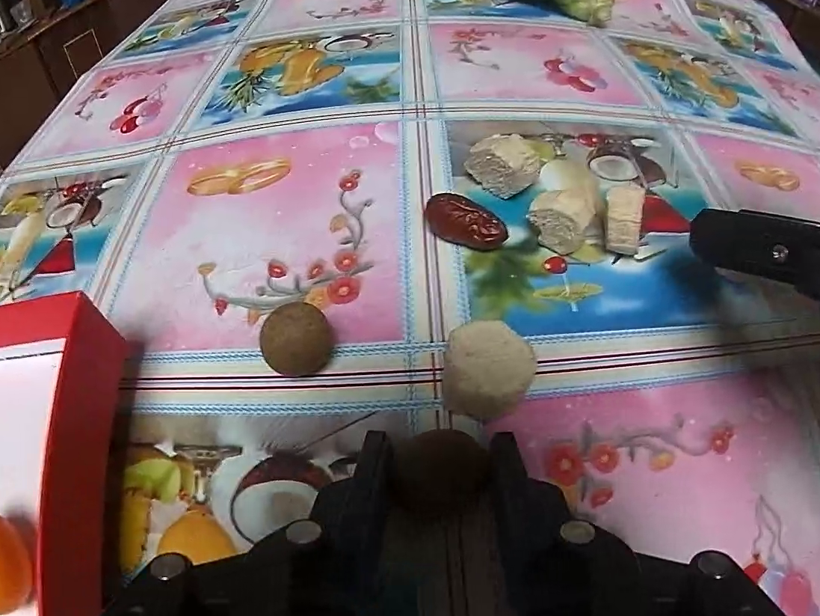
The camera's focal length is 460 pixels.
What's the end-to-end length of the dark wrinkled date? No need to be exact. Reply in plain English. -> Measured along its longest side, the dark wrinkled date is about 3 centimeters.
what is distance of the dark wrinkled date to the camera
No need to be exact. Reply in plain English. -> The estimated depth of the dark wrinkled date from the camera is 17 centimeters.
